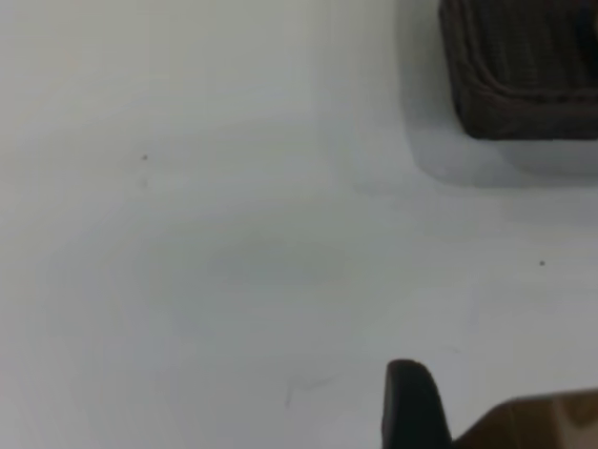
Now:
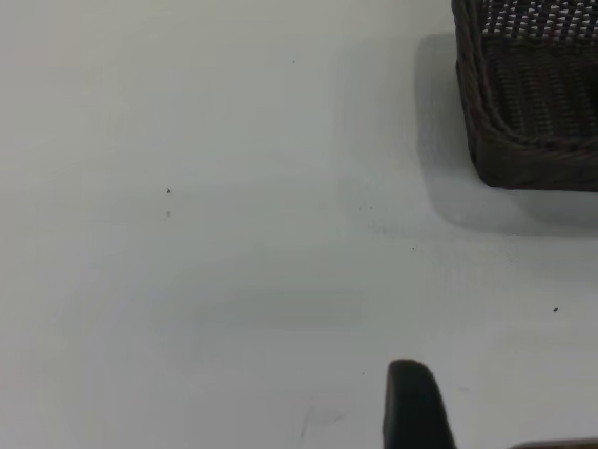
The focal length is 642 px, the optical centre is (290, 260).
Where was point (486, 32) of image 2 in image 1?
out of view
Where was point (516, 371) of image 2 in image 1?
[502, 327]
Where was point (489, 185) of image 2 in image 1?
[473, 137]
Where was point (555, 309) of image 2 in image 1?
[541, 263]
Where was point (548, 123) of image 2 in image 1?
[533, 70]
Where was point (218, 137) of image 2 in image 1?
[192, 93]
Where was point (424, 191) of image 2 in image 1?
[407, 146]
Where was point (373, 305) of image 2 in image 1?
[358, 265]
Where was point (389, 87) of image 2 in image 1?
[369, 35]
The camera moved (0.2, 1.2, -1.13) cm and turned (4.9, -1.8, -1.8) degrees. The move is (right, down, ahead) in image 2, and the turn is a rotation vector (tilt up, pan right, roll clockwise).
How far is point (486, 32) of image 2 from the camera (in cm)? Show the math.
Match in image 1: out of view, so can't triangulate
Depth ≈ 54.1 cm
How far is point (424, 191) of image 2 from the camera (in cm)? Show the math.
Match in image 1: (407, 146)
Lens distortion: small
Corrected for the turn = (407, 146) rotated by (-4.9, 1.8, 1.8) degrees = (429, 205)
Shift in y = 205 - 191 = 14 px
Pixels from centre = 205 - 260 = -55 px
Depth = (focal length × move down - pixels from centre × move ahead) / shift = (642 × 1.2 - (-55) × (-1.13)) / 14 = (770.4 - 62.15) / 14 = 708.25 / 14 = 50.6 cm
